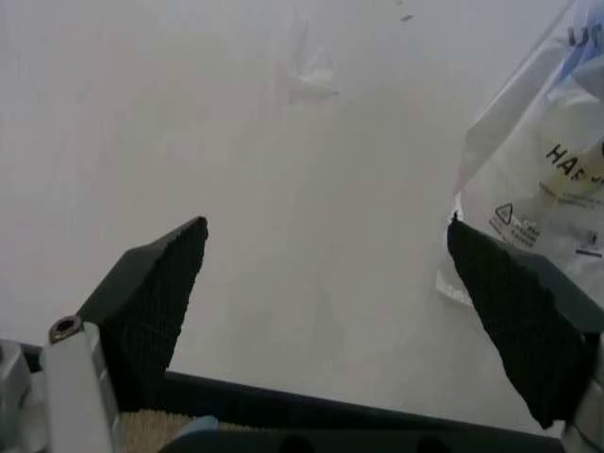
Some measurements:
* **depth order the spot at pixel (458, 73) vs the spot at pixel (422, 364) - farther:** spot at pixel (422, 364)
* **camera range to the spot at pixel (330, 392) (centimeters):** 44.7
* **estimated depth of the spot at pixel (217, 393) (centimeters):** 43.6
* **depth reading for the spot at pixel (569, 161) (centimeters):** 34.2
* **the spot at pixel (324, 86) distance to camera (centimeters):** 36.5
